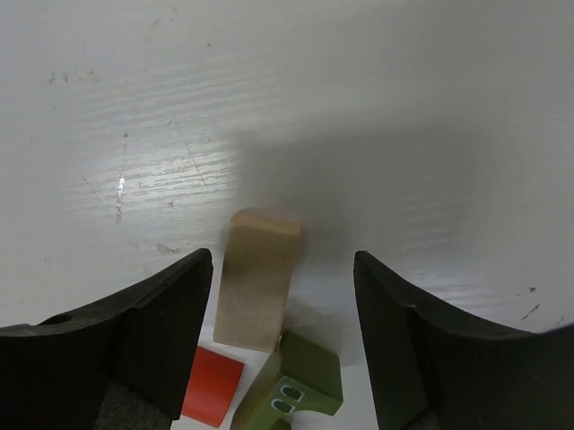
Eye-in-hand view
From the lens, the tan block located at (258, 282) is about 14.4 centimetres away.
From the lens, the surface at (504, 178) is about 14.6 centimetres away.
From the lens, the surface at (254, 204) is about 15.5 centimetres away.
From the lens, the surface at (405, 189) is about 15.0 centimetres away.
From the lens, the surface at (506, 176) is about 14.6 centimetres away.
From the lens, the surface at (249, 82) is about 14.2 centimetres away.
